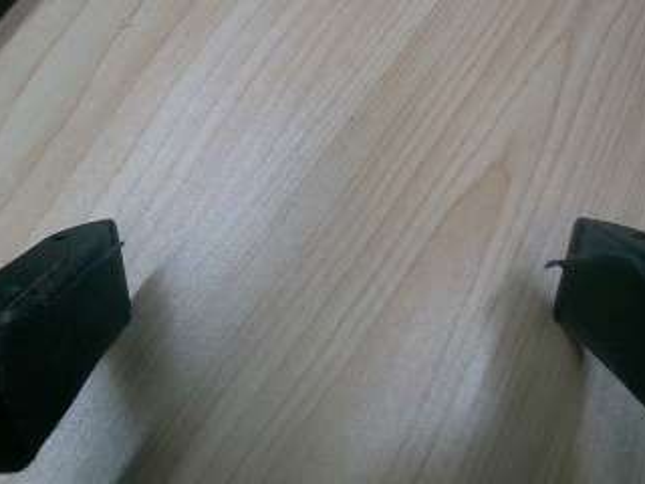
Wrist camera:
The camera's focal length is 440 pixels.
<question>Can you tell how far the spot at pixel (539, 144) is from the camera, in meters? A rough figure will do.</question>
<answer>Approximately 0.12 meters.</answer>
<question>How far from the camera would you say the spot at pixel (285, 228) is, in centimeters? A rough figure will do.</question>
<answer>Its depth is about 10 centimeters.</answer>
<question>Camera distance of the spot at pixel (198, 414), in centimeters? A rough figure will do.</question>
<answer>Approximately 9 centimeters.</answer>
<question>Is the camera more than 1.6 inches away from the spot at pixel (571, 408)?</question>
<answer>yes</answer>
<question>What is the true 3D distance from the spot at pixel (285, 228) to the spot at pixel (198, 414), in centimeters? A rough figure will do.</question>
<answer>4 centimeters</answer>
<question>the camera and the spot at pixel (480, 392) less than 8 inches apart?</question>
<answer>yes</answer>
